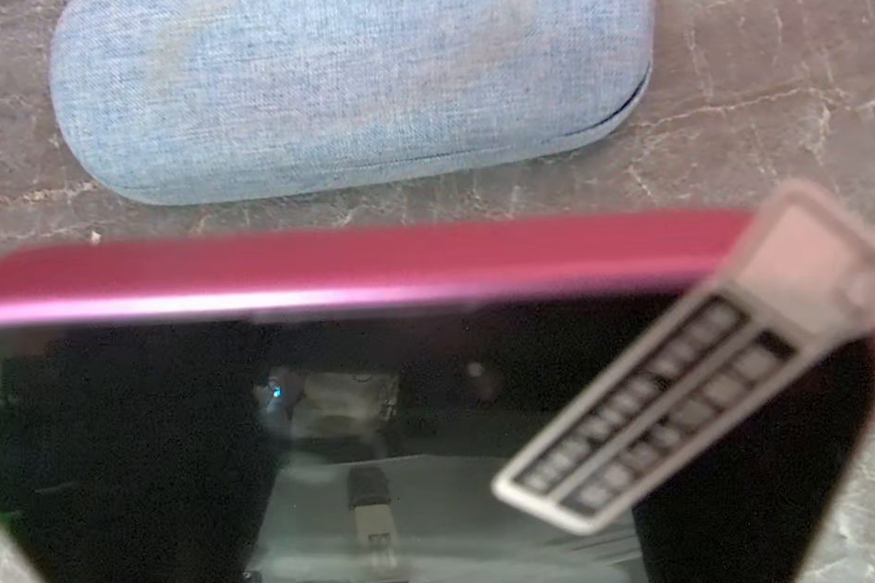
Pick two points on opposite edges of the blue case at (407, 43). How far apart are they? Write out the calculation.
Actual size ≈ 16.1 cm
Edges: (52, 97), (652, 6)
Size in the image = √((652 − 52)² + (97 − 6)²) = 607 px
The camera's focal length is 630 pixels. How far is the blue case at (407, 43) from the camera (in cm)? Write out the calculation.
Distance = focal length × actual size / size in the image = 630 × 16.1 / 607 = 16.7 cm
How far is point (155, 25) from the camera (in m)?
0.165
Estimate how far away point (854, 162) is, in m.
0.173
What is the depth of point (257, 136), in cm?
16.4
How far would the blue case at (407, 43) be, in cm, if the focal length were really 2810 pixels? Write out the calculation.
Distance = focal length × actual size / size in the image = 2810 × 16.1 / 607 = 74.5 cm
